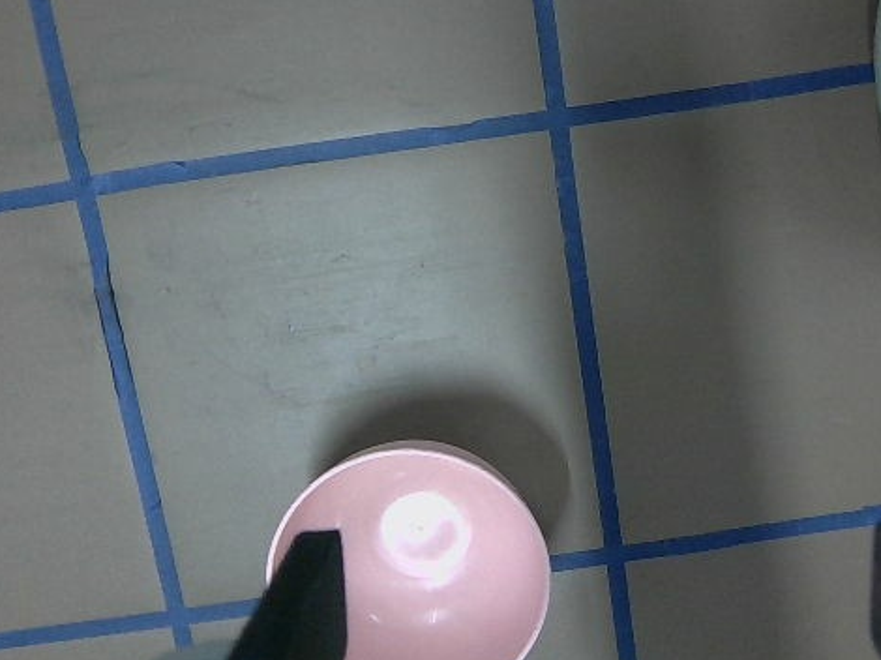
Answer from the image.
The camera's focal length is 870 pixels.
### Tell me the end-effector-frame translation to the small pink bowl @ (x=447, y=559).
left by 2.3 inches, then down by 5.7 inches, then forward by 11.3 inches

